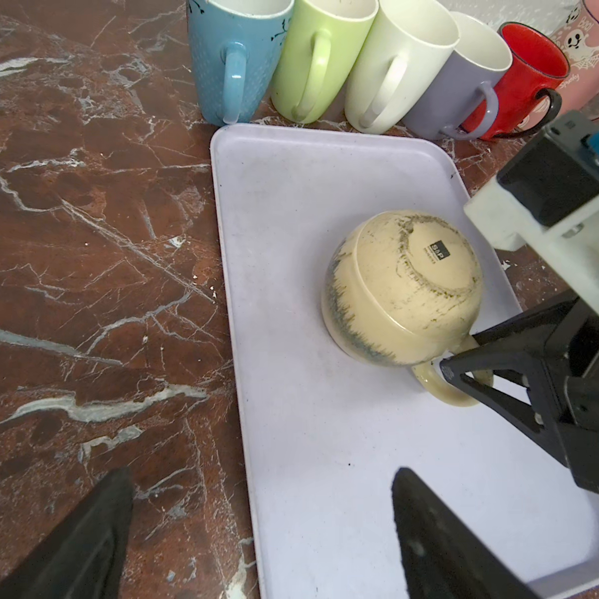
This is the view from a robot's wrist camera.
What's the lateral misalignment of the tray at pixel (286, 217) relative to the jaws? A rough figure will do.
Right 2 cm.
What advance is still needed to bring the fingertips level with the tray at pixel (286, 217)? A rough figure will do.
24 cm.
